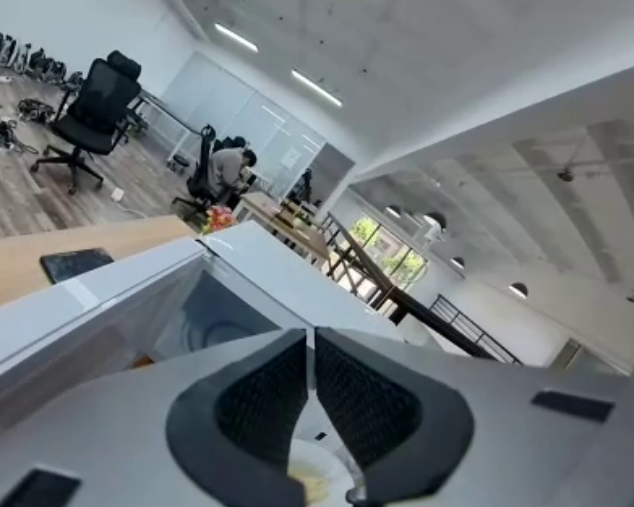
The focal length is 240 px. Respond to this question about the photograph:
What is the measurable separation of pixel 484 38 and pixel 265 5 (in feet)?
13.485

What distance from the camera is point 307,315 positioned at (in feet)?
1.148

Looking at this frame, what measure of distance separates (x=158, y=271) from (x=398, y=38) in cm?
398.2

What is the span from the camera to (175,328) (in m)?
0.404

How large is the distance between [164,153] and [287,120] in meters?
2.728

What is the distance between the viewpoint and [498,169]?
11.731 feet

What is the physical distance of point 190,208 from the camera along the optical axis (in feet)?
9.360

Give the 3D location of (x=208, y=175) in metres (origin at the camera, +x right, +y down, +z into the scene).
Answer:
(-1.223, -0.844, 2.497)

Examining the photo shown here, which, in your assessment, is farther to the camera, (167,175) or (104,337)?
(167,175)

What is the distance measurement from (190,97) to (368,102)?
4.155 metres

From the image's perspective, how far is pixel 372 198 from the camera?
667.3 centimetres

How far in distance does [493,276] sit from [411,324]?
2.616 metres

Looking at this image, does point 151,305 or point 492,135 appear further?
point 492,135

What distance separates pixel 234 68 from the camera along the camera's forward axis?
444.3cm

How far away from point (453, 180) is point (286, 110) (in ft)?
13.491

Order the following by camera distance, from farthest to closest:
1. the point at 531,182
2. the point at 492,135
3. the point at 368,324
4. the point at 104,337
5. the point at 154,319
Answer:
the point at 531,182 → the point at 492,135 → the point at 368,324 → the point at 154,319 → the point at 104,337

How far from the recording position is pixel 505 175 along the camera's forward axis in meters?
3.576

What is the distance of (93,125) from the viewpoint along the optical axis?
1488 millimetres

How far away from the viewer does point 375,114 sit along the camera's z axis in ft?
16.087

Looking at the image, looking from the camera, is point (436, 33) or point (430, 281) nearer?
point (436, 33)

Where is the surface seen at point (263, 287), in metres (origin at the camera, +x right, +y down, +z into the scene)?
(-0.071, 0.047, 0.327)

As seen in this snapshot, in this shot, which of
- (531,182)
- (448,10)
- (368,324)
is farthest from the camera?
(531,182)

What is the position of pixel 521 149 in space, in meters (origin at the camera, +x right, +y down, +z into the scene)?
(3.088, -1.409, 2.846)
